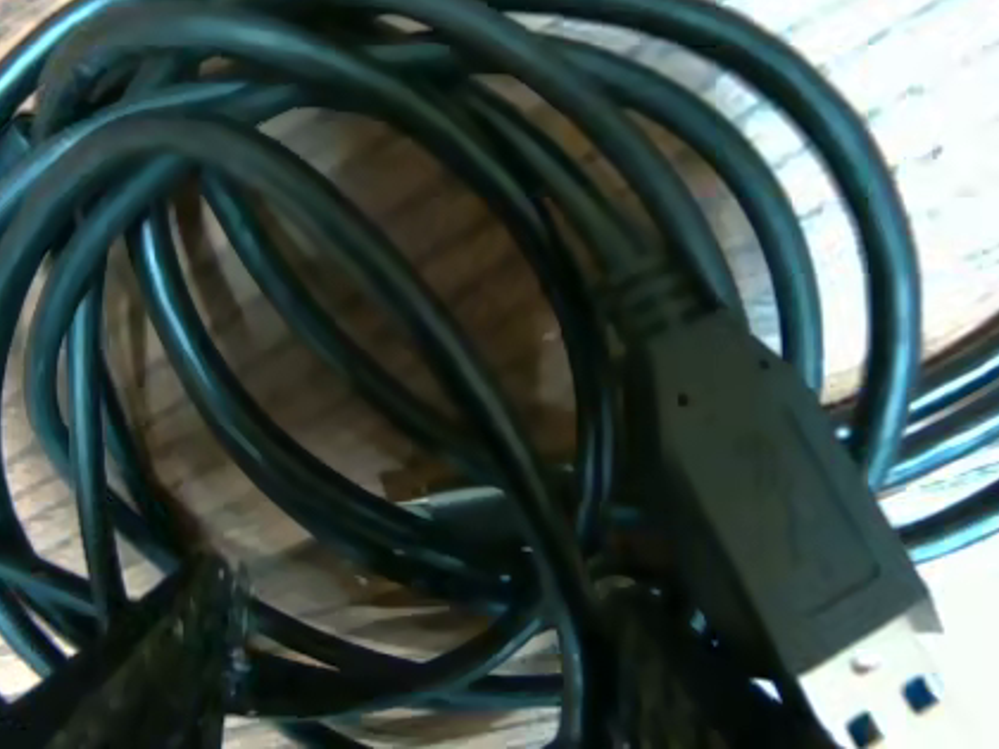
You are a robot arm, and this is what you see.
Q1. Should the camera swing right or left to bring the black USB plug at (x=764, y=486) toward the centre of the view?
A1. Right.

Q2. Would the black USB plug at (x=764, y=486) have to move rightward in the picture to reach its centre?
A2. No.

